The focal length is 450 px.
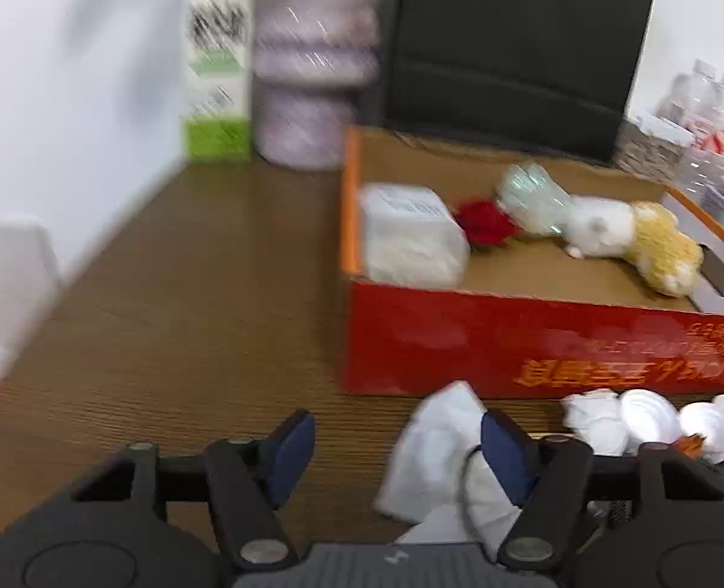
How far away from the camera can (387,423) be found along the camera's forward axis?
0.702 feet

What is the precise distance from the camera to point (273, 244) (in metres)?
0.341

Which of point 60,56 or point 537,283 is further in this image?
point 60,56

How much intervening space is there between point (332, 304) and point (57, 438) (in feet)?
0.604

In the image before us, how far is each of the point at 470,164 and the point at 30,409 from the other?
378mm

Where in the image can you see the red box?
(525,341)

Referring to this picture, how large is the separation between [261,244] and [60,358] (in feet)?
0.563

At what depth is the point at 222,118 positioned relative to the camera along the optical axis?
0.458 metres

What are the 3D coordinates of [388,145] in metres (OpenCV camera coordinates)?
(0.021, -0.127, 0.374)

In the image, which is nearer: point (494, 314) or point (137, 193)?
point (494, 314)

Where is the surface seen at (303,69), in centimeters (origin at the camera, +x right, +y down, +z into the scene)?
(-6.0, -21.6, 39.5)

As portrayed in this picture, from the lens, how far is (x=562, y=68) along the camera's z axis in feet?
1.264

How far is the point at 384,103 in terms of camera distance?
428 mm

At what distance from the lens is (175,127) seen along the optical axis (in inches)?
21.95

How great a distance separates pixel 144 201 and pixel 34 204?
0.449m

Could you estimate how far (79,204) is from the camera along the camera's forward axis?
2.074 feet

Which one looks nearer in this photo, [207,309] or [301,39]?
[207,309]

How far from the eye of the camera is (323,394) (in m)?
0.226
